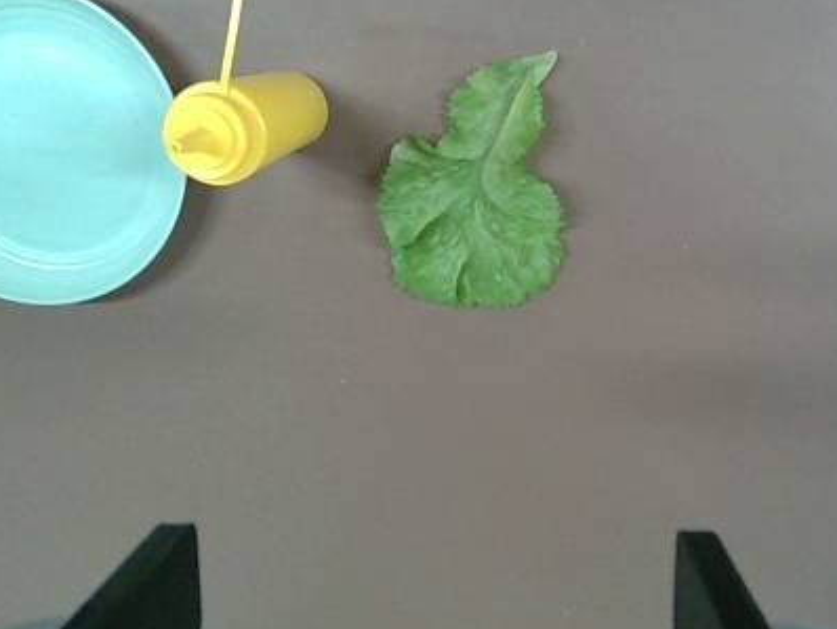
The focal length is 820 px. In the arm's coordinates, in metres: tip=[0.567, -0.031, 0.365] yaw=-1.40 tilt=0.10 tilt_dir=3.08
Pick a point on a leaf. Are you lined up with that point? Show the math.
Leaf: at (472, 221)
Spot straight below the gripper: (487, 225)
Error right in the picture: about -0.010 m
Error up in the picture: about 0.003 m
Picture right, in the arm's axes = (cos(yaw), sin(yaw)) = (cos(-1.40), sin(-1.40)) = (0.170, -0.985)
Picture up, in the arm's axes = (-sin(yaw), cos(yaw)) = (0.985, 0.170)
Move = error right * picture right + error up * picture up = -0.010 * (0.170, -0.985) + 0.003 * (0.985, 0.170) = (0.001, 0.010) m
Goal = tip + move = (0.567, -0.031) + (0.001, 0.010) = (0.568, -0.021) m
Distance to move = sqrt(0.001^2 + 0.010^2) = 0.010 m
Lined up (within 0.02 m)? 0.010 < 0.02, so yes
